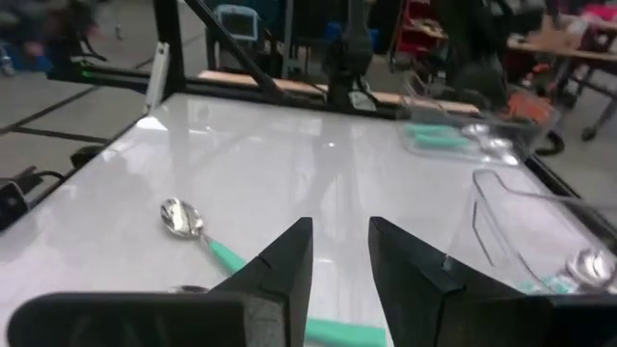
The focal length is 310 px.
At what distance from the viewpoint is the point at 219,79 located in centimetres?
74.9

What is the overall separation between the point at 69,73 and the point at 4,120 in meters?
2.230

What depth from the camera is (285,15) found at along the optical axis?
103.38 inches

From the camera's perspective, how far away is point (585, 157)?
2.633m

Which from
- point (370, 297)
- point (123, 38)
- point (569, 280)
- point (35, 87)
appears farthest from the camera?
point (123, 38)

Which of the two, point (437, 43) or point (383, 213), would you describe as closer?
point (383, 213)

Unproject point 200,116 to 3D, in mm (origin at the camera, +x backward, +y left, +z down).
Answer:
(-593, 209, -112)

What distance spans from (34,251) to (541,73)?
3522 mm

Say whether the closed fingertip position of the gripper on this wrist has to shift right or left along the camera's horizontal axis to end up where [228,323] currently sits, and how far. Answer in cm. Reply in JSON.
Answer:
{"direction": "left", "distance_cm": 2.0}

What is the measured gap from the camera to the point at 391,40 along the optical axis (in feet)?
12.100

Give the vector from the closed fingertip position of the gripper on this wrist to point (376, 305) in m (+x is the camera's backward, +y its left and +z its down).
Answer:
(-0.194, -0.055, 0.109)

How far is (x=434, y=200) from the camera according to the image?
459 millimetres

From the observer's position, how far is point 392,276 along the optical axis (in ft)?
0.271

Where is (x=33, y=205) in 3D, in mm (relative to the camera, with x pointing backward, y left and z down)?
(-350, 314, 35)

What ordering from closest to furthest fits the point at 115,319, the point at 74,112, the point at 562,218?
the point at 115,319, the point at 562,218, the point at 74,112

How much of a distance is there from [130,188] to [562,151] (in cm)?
332.7

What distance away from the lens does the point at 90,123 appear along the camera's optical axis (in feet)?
7.518

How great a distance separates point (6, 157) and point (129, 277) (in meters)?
2.268

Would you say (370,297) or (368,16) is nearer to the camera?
(370,297)

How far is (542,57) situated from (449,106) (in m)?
2.807

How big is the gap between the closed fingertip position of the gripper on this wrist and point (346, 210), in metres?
0.311

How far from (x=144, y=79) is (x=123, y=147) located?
29.1 cm

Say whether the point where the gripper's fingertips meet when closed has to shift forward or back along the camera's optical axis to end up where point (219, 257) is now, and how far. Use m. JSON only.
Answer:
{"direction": "forward", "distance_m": 0.213}

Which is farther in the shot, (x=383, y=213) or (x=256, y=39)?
(x=256, y=39)

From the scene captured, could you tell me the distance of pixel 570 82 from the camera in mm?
3437

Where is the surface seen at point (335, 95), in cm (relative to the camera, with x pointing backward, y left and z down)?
(-68.1, -5.5, -17.2)

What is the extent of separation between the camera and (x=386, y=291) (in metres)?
0.088
